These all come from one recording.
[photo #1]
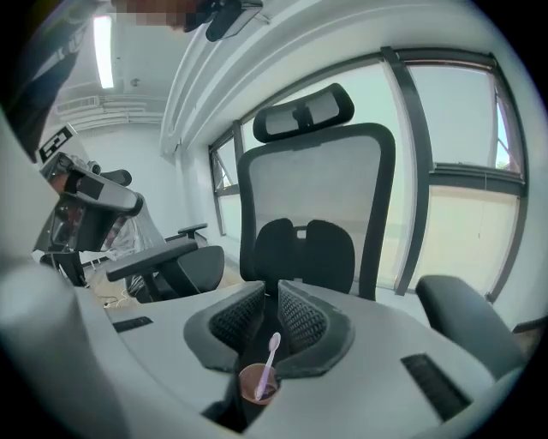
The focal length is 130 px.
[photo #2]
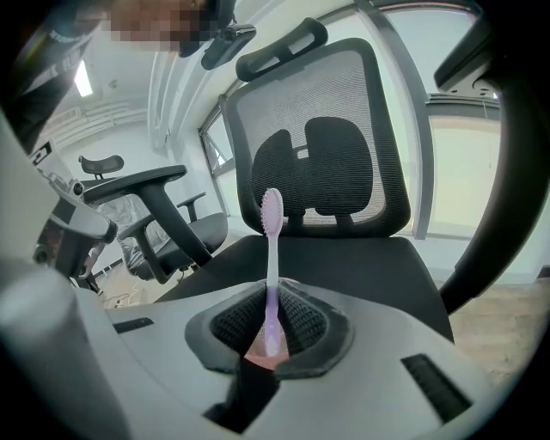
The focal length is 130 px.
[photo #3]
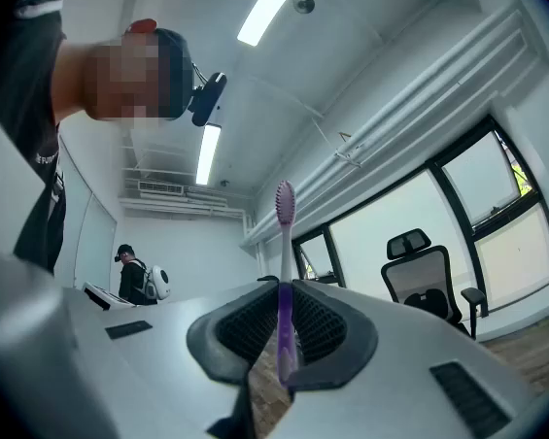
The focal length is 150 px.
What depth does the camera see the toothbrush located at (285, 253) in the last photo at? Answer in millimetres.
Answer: 117 mm
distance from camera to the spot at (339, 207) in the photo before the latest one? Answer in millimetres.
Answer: 307 mm
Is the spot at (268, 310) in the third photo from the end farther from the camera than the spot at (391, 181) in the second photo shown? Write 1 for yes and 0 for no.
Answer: 1
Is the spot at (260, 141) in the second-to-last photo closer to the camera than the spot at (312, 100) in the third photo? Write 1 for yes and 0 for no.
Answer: 1
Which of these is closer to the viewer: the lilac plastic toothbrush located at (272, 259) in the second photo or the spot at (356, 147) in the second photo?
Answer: the lilac plastic toothbrush located at (272, 259) in the second photo
